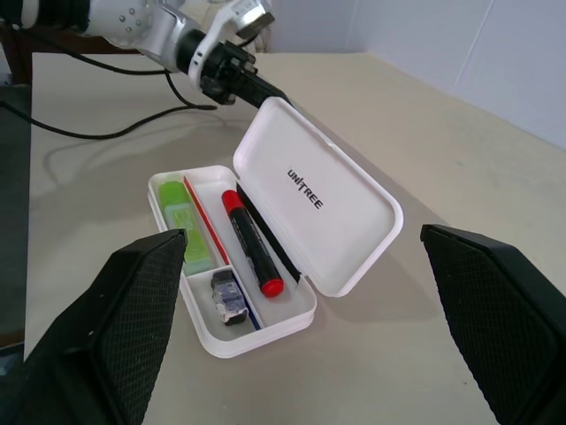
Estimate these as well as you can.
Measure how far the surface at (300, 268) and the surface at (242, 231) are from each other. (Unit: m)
Roughly 0.060 m.
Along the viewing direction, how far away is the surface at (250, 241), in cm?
That's 30.1 cm.
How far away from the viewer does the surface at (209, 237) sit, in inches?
I'd say 12.2 in.
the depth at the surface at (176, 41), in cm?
Looks like 36.6 cm.
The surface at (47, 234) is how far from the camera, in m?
It's 0.304 m away.
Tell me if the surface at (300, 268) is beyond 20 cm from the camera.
yep
